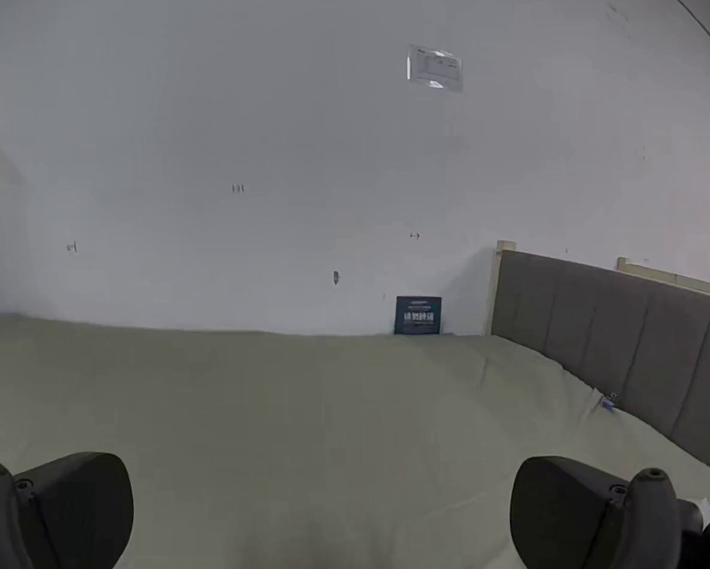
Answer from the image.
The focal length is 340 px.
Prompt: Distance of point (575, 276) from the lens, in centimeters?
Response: Around 79.2 centimeters.

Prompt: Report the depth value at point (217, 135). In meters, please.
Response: Looks like 0.982 meters.

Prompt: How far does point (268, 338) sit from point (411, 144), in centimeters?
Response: Estimated: 80.4 centimeters.

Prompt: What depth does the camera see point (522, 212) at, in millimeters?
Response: 1233 millimeters, roughly.

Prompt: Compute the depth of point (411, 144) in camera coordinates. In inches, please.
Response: Depth: 43.7 inches.

